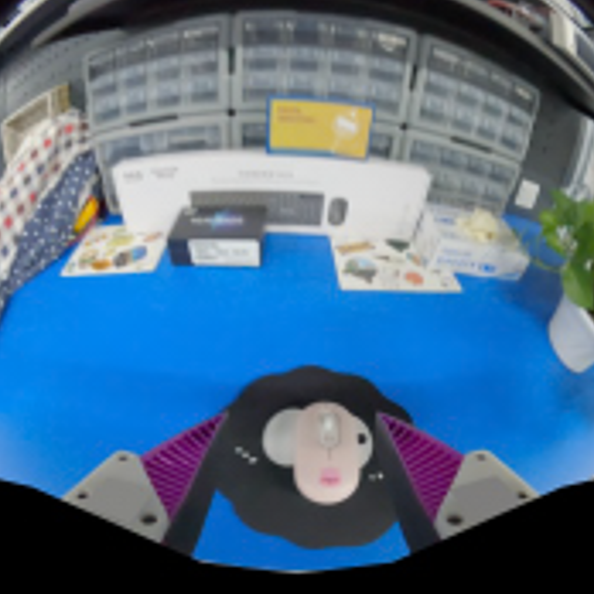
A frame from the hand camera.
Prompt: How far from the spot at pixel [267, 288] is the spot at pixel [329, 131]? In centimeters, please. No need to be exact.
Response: That's roughly 25 cm.

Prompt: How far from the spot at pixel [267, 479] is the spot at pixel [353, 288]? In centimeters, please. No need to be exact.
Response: That's roughly 28 cm.

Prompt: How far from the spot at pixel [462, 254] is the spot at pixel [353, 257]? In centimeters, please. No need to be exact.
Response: That's roughly 19 cm.

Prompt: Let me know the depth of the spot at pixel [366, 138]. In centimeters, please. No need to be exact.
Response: 39 cm or so.

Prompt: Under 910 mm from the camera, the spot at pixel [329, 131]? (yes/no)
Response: Yes.

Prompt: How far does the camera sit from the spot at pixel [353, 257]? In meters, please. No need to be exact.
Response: Roughly 0.48 m.

